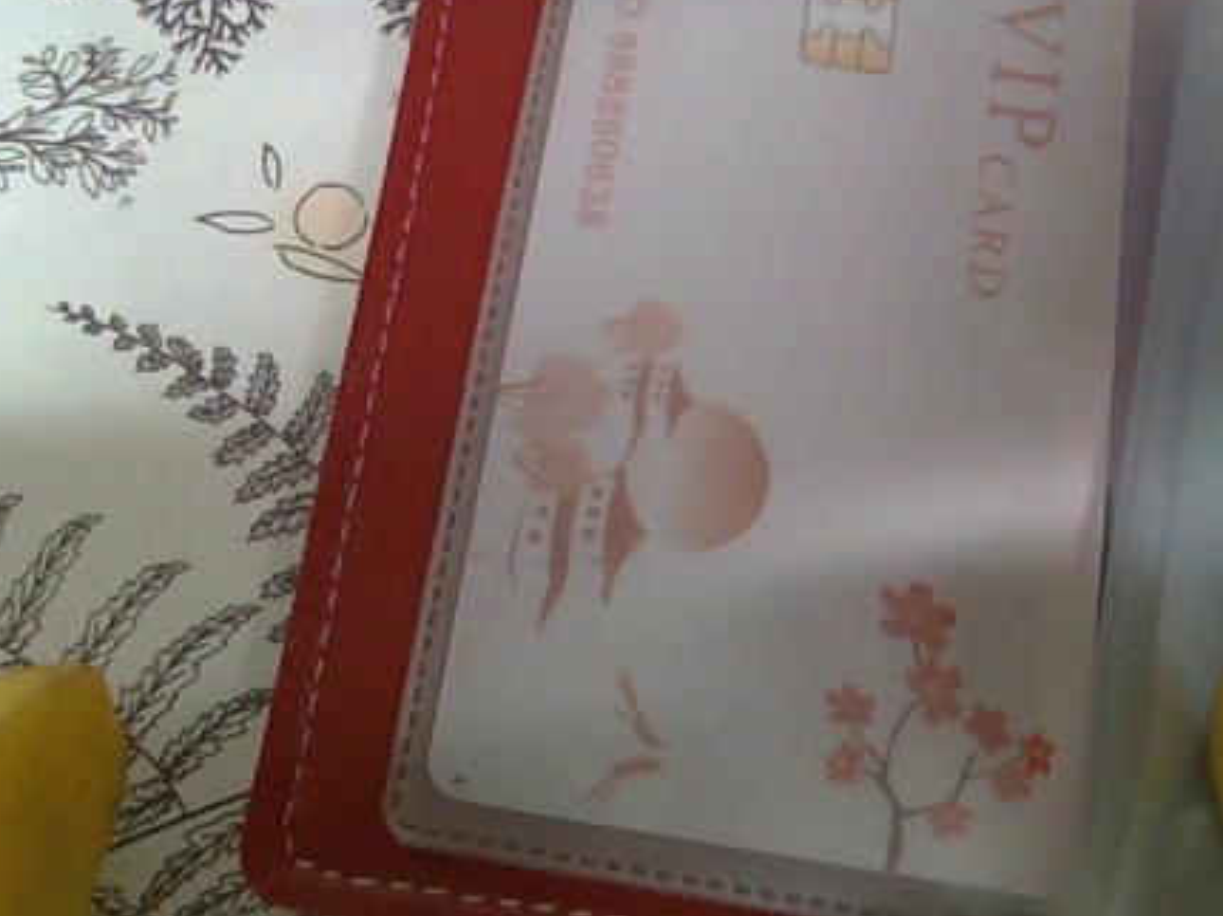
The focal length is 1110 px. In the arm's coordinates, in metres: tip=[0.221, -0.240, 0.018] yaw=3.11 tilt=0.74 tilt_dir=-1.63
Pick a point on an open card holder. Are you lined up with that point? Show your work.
Open card holder: at (359, 473)
Where the gripper would land if lowered straight down: (667, 707)
Error right in the picture ≈ -0.028 m
Error up in the picture ≈ 0.020 m
Picture right, in the arm's axes = (cos(yaw), sin(yaw)) = (cos(3.11), sin(3.11)) = (-1.000, 0.032)
Picture up, in the arm's axes = (-sin(yaw), cos(yaw)) = (-0.032, -1.000)
Move = error right × picture right + error up × picture up = -0.028 × (-1.000, 0.032) + 0.020 × (-0.032, -1.000) = (0.027, -0.021) m
Goal = tip + move = (0.221, -0.240) + (0.027, -0.021) = (0.248, -0.261) m
Length of the move = √(0.027² + (-0.021)²) = 0.034 m
Lined up (within 0.02 m)? 0.034 ≥ 0.02, so no
